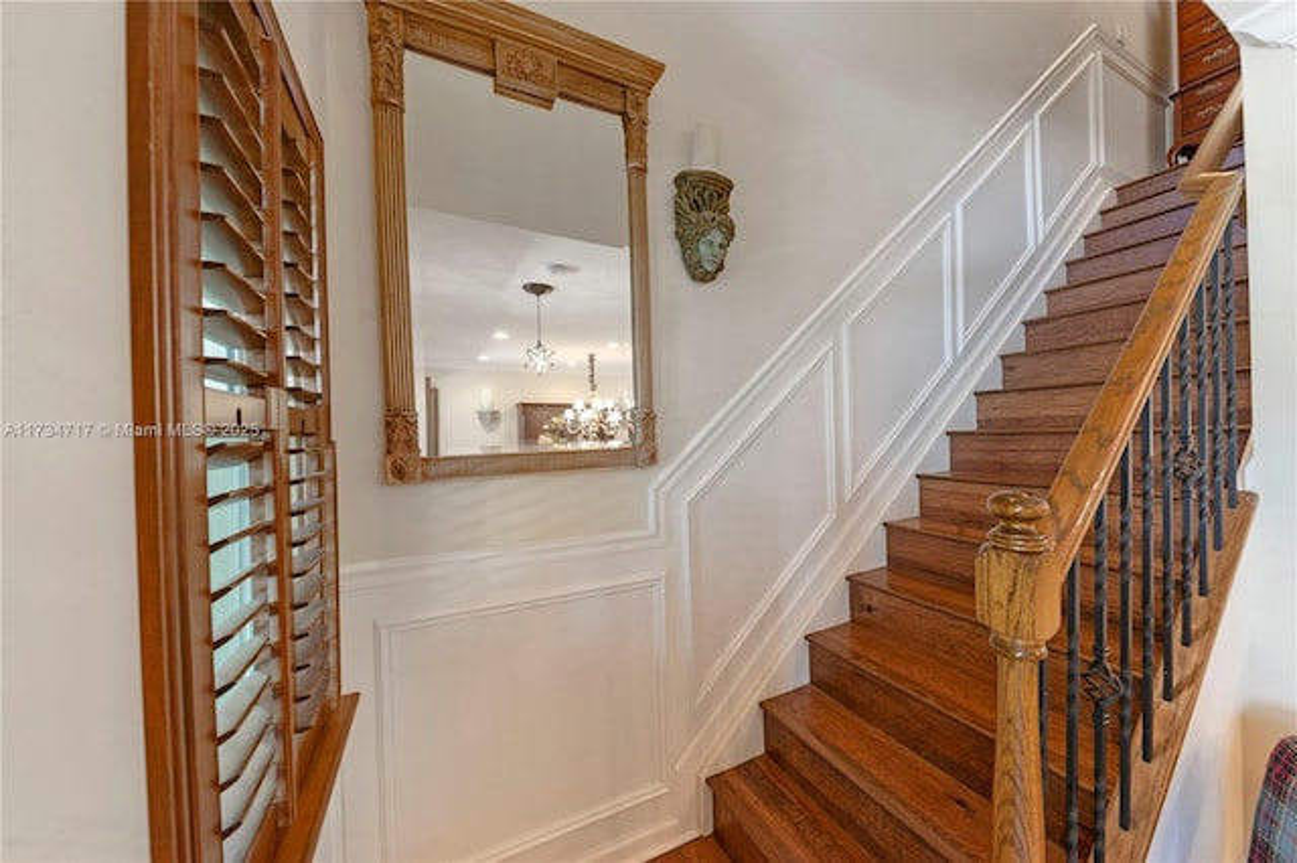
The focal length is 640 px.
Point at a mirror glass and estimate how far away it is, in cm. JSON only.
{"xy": [505, 246], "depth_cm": 166.0}
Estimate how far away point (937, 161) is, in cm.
248.2
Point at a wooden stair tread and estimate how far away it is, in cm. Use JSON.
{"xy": [957, 681], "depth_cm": 175.5}
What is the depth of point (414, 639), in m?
1.570
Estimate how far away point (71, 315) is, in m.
0.687
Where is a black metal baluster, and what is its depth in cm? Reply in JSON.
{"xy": [1127, 635], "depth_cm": 124.4}
